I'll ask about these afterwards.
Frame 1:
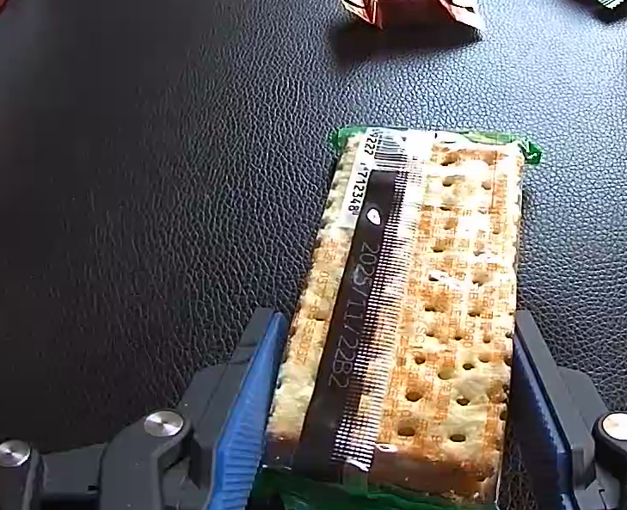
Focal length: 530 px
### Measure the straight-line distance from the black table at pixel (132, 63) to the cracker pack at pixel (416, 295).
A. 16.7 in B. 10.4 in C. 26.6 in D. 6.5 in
D.

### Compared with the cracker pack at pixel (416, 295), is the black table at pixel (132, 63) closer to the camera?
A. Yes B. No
B.

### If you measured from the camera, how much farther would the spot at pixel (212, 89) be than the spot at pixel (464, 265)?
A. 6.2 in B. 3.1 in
B.

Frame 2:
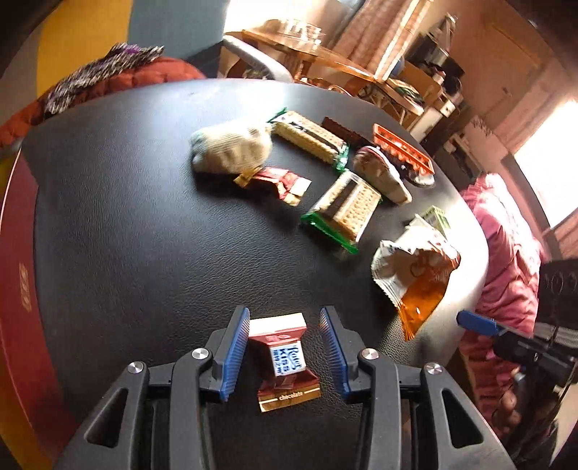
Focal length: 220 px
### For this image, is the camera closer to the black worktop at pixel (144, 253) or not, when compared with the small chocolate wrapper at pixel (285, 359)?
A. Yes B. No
B.

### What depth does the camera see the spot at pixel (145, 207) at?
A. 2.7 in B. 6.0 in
B.

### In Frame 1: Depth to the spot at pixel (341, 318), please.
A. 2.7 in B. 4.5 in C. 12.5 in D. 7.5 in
B.

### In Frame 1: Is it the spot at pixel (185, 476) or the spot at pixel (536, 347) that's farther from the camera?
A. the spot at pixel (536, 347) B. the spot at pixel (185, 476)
A.

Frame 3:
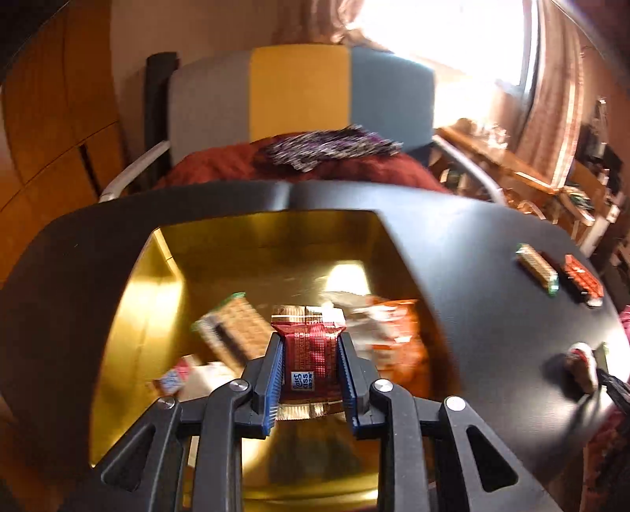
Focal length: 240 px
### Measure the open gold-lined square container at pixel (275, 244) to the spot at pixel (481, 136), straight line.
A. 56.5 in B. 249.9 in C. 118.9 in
A.

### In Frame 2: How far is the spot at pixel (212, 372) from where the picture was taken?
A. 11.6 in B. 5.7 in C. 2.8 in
C.

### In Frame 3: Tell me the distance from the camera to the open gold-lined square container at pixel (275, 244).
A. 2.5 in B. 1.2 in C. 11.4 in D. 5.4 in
C.

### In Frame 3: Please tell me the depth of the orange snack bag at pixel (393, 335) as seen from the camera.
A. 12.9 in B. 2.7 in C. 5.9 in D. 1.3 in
C.

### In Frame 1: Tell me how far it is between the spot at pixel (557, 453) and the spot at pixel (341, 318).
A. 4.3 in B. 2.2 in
B.

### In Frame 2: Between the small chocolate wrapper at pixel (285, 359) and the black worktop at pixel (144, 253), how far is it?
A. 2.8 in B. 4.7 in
B.

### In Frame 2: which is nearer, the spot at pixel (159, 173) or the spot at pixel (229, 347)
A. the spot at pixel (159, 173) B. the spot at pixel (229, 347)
B.

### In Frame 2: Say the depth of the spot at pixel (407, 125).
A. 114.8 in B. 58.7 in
B.

